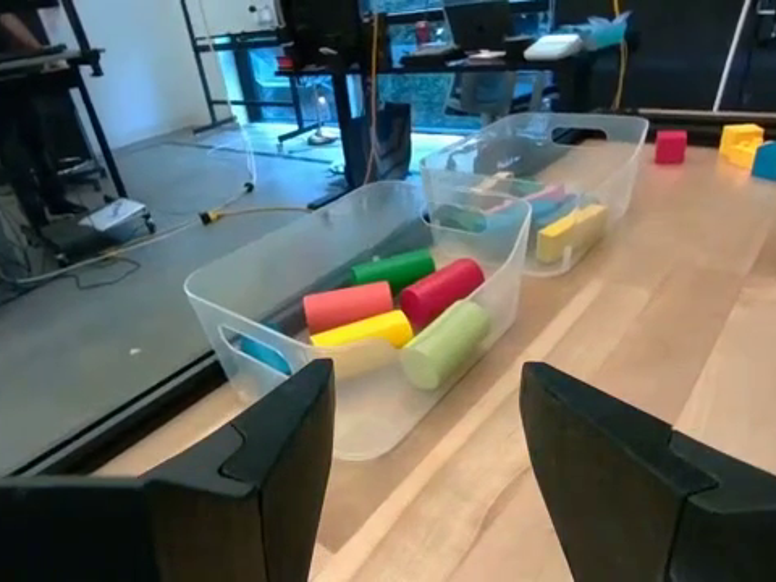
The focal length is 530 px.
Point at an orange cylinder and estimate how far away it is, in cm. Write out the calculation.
Pixel: (337, 307)
Opposite edges: (306, 315), (391, 294)
Apparent size = √((391 − 306)² + (315 − 294)²) = 88 px
Actual size ≈ 6.0 cm
Distance = focal length × actual size ÷ apparent size = 530 × 6.0 ÷ 88 = 36.1 cm
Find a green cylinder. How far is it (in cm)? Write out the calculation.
Pixel: (440, 348)
Opposite edges: (409, 380), (481, 308)
Apparent size = √((481 − 409)² + (380 − 308)²) = 102 px
Actual size ≈ 6.4 cm
Distance = focal length × actual size ÷ apparent size = 530 × 6.4 ÷ 102 = 33.3 cm
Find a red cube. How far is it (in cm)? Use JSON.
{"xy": [671, 139], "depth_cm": 58.6}
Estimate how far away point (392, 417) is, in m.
0.301
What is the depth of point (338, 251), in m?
0.408
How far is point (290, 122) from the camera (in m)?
4.438
